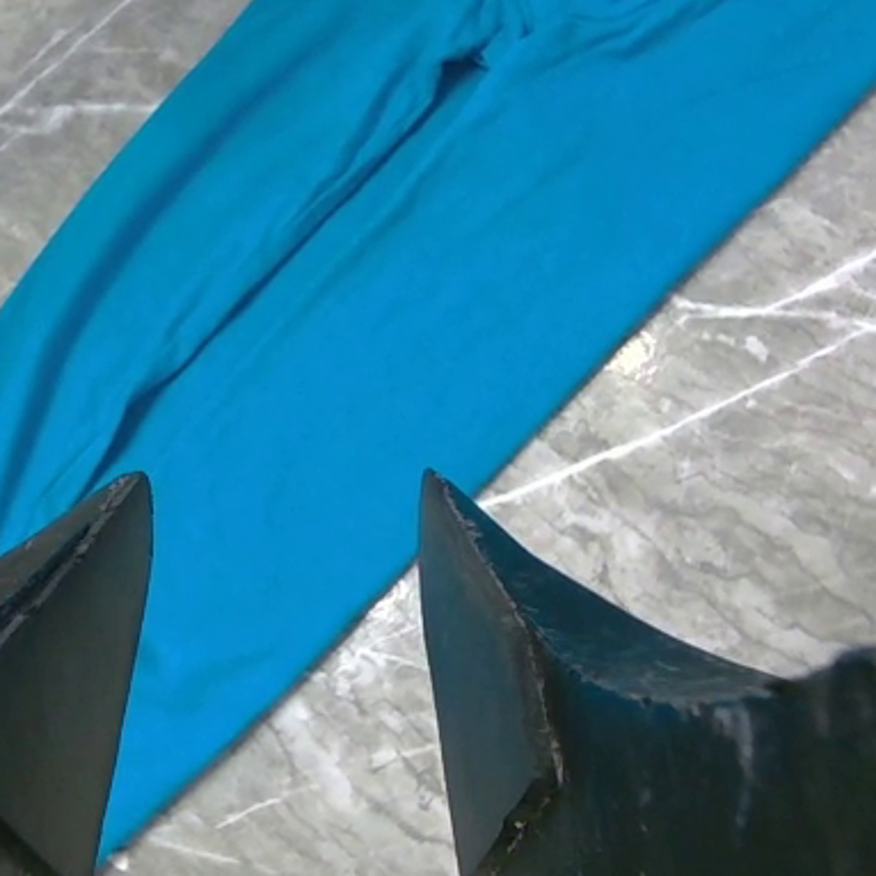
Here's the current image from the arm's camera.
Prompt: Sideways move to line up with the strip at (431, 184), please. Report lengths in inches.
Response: right: 1.9 inches

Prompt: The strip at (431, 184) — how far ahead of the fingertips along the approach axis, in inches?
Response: 7.9 inches

